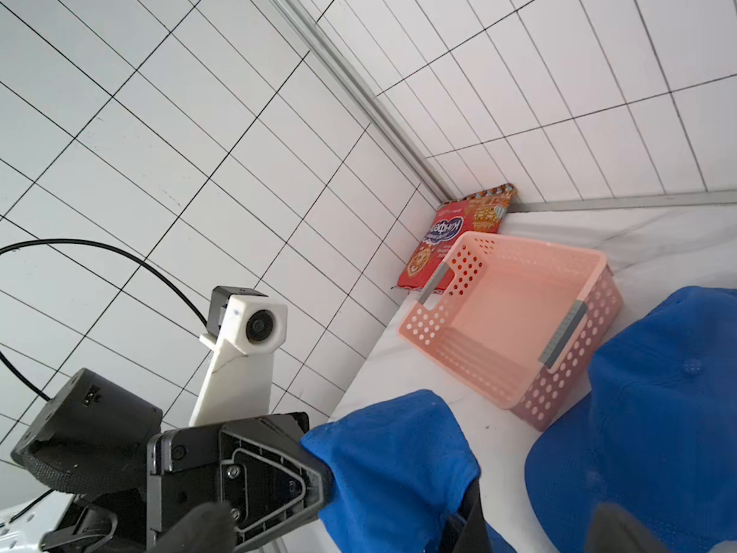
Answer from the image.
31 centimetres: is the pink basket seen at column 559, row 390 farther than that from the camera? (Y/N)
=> Y
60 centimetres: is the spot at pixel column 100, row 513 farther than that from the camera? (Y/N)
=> N
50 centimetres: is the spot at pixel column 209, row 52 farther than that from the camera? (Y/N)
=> Y
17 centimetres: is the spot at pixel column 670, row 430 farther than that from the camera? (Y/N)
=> Y
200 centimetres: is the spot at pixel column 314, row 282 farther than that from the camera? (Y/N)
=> N
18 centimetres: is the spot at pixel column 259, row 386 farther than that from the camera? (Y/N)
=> Y
